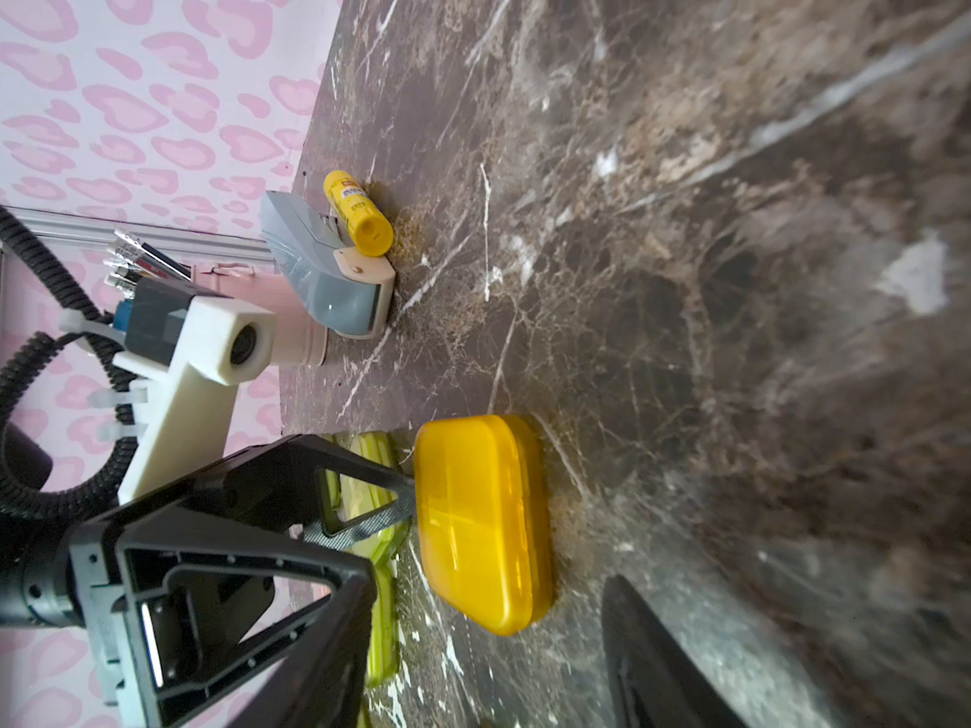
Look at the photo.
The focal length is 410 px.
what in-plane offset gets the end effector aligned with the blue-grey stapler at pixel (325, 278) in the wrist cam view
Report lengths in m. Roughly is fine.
Correction is 0.09 m to the left and 0.02 m up.
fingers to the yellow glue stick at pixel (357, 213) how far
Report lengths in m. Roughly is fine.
The yellow glue stick at pixel (357, 213) is 0.23 m away.
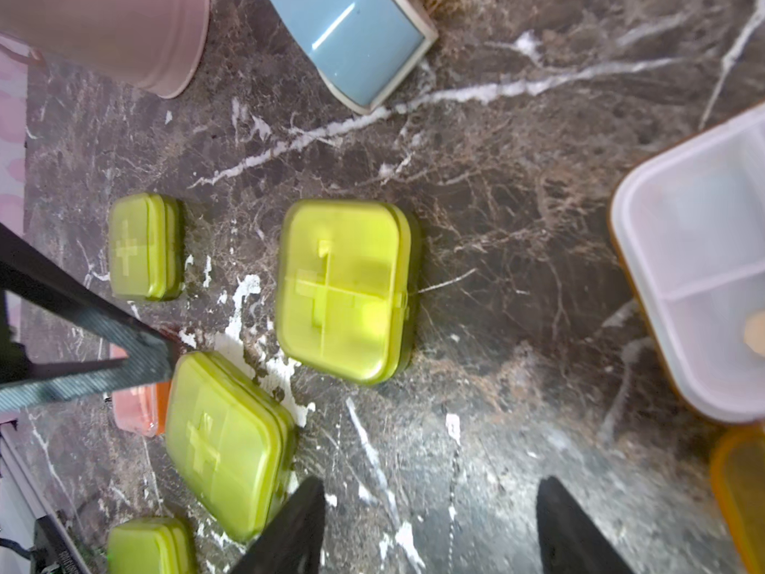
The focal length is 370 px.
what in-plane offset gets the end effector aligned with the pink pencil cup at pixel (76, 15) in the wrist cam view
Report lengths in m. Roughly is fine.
Correction is 0.19 m to the left and 0.12 m up.
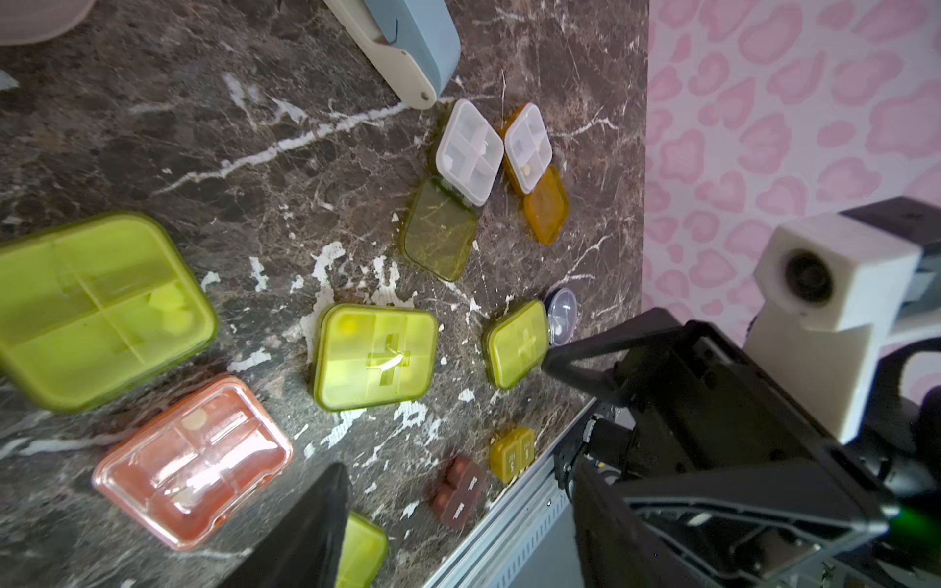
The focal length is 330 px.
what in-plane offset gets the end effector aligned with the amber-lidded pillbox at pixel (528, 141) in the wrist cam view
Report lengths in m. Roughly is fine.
Correction is 0.07 m to the right and 0.07 m up.
